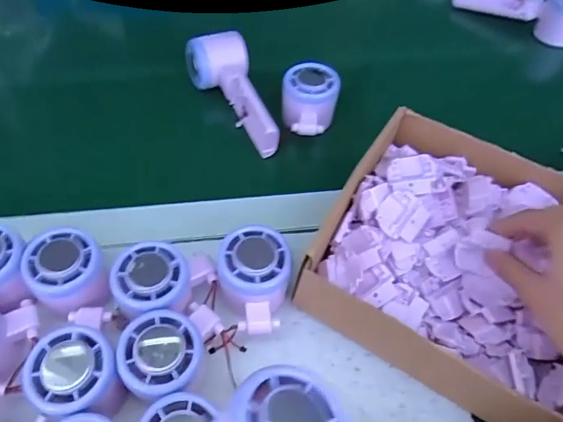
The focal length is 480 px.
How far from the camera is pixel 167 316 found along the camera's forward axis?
32.2cm

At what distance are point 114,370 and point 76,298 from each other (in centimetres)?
6.8

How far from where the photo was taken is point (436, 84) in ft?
2.056

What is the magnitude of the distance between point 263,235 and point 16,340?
0.629ft

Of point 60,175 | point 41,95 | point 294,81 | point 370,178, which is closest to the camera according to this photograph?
point 370,178

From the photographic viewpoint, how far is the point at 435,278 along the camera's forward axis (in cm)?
38.3

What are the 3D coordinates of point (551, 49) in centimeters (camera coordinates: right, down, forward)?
(35.3, -21.2, 65.4)

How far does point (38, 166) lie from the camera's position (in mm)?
725

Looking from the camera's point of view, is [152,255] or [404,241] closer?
[152,255]

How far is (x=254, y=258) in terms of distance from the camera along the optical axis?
352 mm

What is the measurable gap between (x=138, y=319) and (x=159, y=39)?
620 millimetres

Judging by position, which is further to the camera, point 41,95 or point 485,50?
point 41,95

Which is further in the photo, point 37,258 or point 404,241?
point 404,241

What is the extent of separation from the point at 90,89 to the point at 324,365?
0.666 meters

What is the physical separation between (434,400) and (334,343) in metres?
0.081

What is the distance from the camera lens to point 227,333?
0.355 metres

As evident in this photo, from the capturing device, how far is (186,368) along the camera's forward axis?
0.999ft

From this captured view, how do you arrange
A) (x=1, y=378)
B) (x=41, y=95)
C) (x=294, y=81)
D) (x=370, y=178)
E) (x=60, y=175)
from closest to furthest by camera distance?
(x=1, y=378)
(x=370, y=178)
(x=294, y=81)
(x=60, y=175)
(x=41, y=95)

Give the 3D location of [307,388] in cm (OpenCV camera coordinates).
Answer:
(1.2, 8.3, 22.6)

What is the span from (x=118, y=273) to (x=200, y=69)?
0.270m

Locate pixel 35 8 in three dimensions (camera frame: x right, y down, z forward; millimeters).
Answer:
(-389, -321, 732)

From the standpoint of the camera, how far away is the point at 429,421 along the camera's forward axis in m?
0.350

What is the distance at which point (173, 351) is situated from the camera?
305 millimetres
